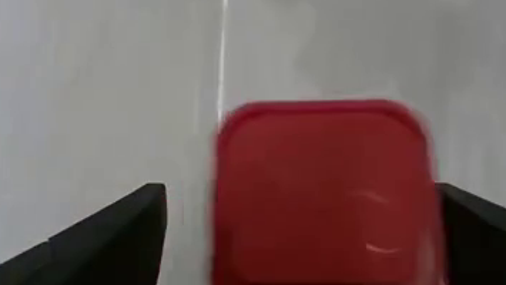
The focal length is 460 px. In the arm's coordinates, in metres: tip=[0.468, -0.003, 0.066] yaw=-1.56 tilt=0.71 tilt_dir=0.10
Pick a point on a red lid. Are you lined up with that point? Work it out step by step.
Red lid: at (324, 215)
Spot straight below the gripper: (298, 201)
Gap right in the image: about 0.005 m
Gap up in the image: about -0.006 m
Image right, in the arm's axes = (cos(yaw), sin(yaw)) = (cos(-1.56), sin(-1.56)) = (0.011, -1.000)
Image up, in the arm's axes = (-sin(yaw), cos(yaw)) = (1.000, 0.011)
Move = gap right * image right + gap up * image up = 0.005 * (0.011, -1.000) + (-0.006) * (1.000, 0.011) = (-0.006, -0.005) m
New position = tip + move = (0.468, -0.003) + (-0.006, -0.005) = (0.462, -0.008) m
Distance to move = sqrt((-0.006)^2 + (-0.005)^2) = 0.008 m
Lined up (within 0.02 m)? 0.008 < 0.02, so yes
